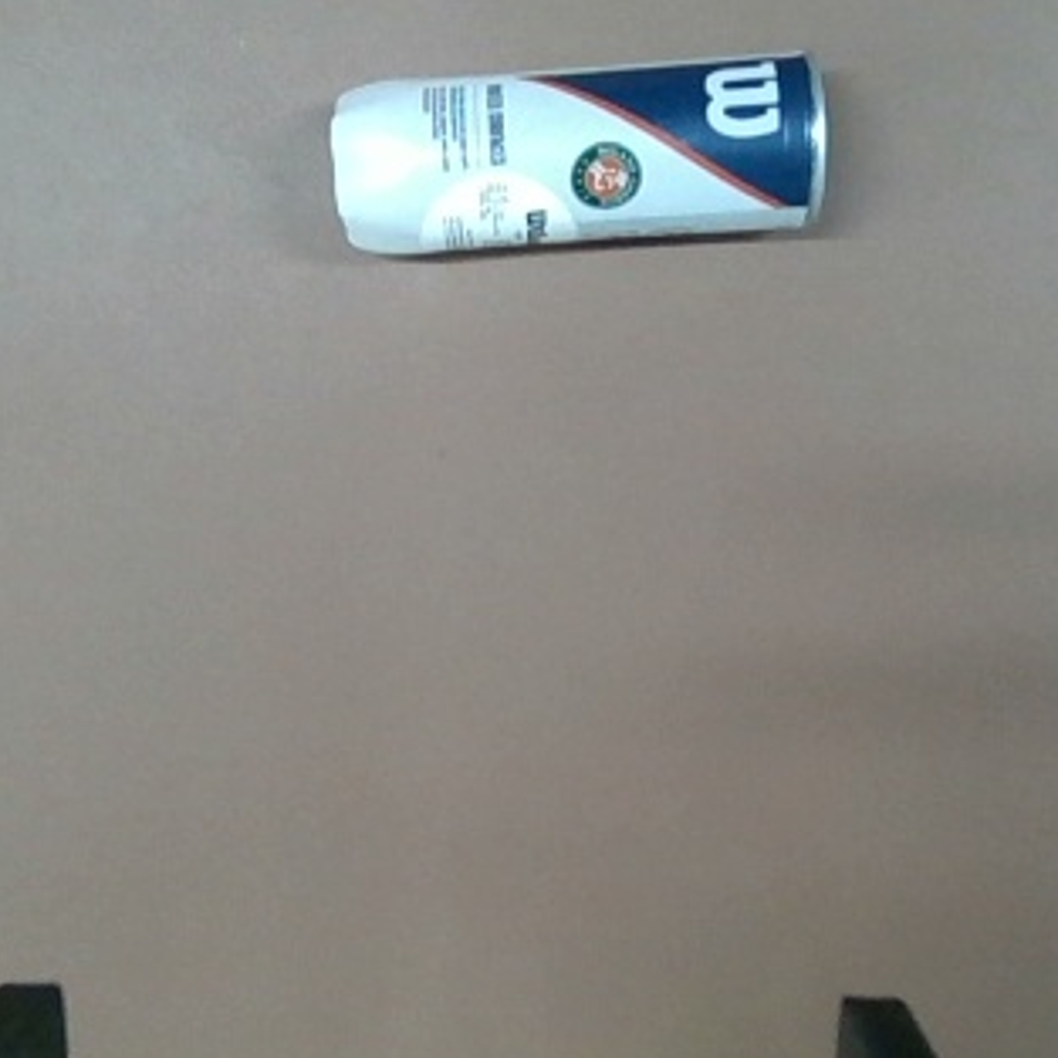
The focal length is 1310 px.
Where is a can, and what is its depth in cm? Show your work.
Location: (681, 147)
Opposite edges: (337, 170), (826, 139)
Span in the image = √((826 − 337)² + (170 − 139)²) = 490 px
Real span ≈ 20.9 cm
Depth = focal length × real span ÷ span in the image = 1310 × 20.9 ÷ 490 = 55.9 cm
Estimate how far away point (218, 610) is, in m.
0.674
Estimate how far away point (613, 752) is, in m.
0.686
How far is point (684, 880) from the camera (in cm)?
70.0
